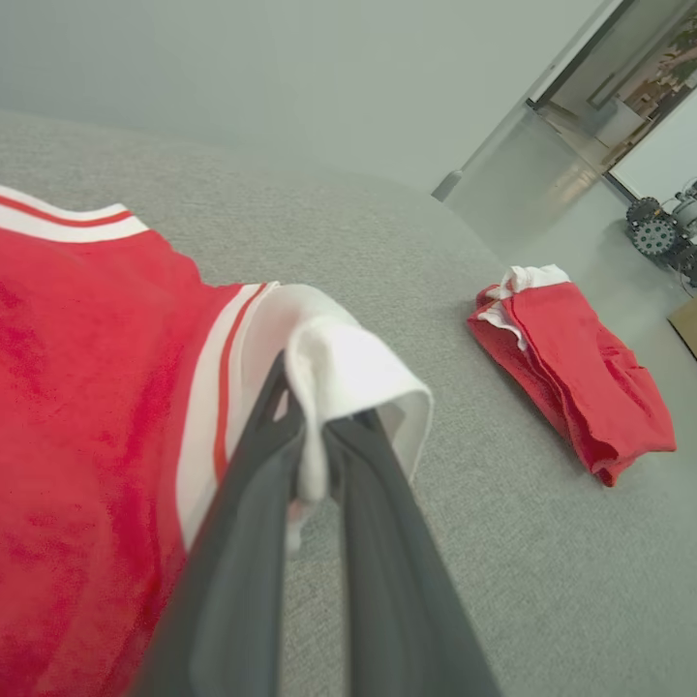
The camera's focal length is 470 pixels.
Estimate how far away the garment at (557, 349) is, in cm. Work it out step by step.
Actual size ≈ 13.5 cm
Edge pixels: (510, 294), (645, 453)
Size in the image = √((645 - 510)² + (453 - 294)²) = 209 px
Distance = focal length · actual size / size in the image = 470 · 13.5 / 209 = 30.4 cm
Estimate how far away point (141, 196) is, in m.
0.293
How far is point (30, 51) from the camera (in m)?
0.508
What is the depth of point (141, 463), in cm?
17.5
